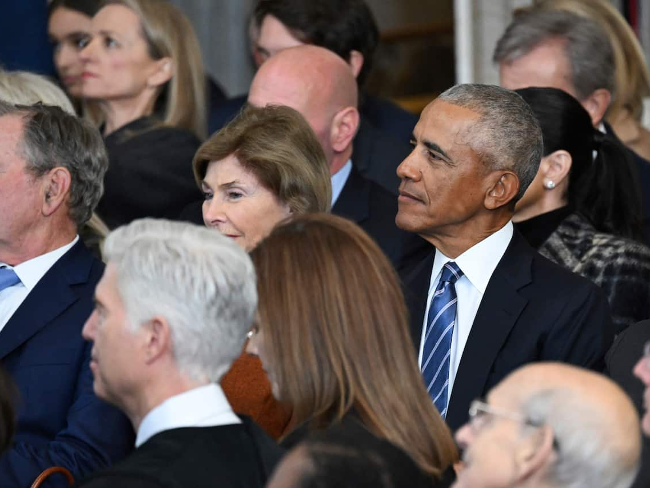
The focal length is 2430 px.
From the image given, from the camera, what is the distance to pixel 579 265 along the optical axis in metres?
7.81

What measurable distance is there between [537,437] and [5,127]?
3.67m

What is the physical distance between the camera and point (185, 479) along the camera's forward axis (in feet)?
14.7

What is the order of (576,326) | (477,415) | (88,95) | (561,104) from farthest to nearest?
1. (88,95)
2. (561,104)
3. (576,326)
4. (477,415)

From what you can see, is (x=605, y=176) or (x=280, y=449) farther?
(x=605, y=176)

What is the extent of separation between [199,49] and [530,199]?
2.72 metres

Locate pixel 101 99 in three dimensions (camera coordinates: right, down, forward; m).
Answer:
(-0.95, -0.61, 10.39)

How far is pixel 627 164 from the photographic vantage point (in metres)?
8.51

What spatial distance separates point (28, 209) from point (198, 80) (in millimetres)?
3141

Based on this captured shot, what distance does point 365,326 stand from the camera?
16.7ft

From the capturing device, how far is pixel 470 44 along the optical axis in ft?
38.1

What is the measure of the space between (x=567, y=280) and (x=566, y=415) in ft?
9.19

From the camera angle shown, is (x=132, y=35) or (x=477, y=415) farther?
(x=132, y=35)

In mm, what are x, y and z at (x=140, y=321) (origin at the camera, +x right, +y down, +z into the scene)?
(-364, 153, 4812)

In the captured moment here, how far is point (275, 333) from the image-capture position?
505cm

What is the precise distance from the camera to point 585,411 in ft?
13.0

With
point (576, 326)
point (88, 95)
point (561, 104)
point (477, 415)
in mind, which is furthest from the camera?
point (88, 95)

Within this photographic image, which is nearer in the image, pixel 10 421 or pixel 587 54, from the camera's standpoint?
pixel 10 421

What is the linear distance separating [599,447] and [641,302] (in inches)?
149

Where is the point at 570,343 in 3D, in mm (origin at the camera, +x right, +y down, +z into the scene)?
(662, 269, 6575)

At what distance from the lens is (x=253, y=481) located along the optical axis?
469 centimetres

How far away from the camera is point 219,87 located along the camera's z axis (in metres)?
12.3

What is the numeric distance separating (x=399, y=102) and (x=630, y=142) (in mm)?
3186
